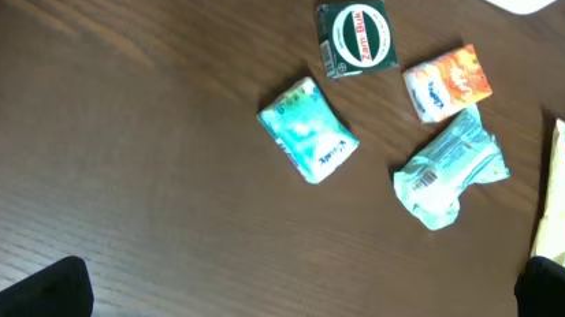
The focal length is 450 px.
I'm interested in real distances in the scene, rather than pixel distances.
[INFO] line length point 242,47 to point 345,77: 9.8 cm
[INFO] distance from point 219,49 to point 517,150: 33.0 cm
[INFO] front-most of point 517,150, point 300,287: Point 300,287
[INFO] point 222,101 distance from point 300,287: 17.1 cm
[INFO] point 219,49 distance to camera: 36.7 cm
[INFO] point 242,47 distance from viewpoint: 37.3 cm
